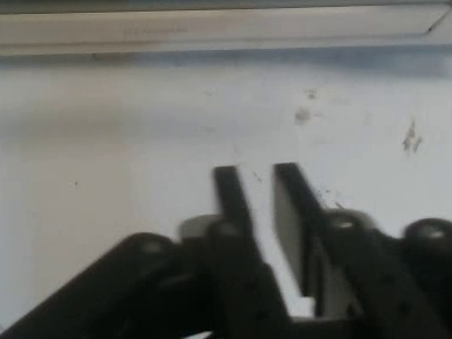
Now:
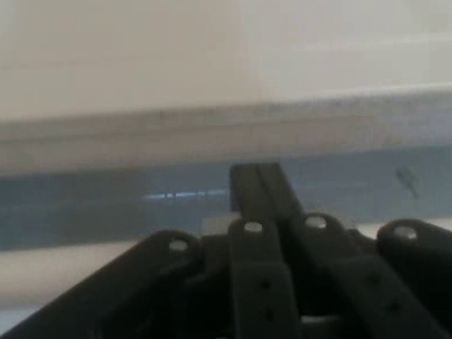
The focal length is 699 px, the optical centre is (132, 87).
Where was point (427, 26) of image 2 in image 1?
out of view
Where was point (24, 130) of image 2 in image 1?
out of view
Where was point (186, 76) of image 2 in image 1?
out of view
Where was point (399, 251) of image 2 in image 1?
on the gripper
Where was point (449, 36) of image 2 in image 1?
out of view
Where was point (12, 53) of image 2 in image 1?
out of view
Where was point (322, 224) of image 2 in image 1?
on the gripper
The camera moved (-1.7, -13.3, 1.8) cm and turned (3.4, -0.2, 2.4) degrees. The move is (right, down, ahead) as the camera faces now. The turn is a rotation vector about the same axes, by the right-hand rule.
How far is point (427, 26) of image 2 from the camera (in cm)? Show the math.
Match in image 1: out of view, so can't triangulate
Depth ≈ 25.7 cm
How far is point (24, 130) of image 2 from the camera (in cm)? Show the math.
Match in image 1: out of view, so can't triangulate
Depth ≈ 24.1 cm
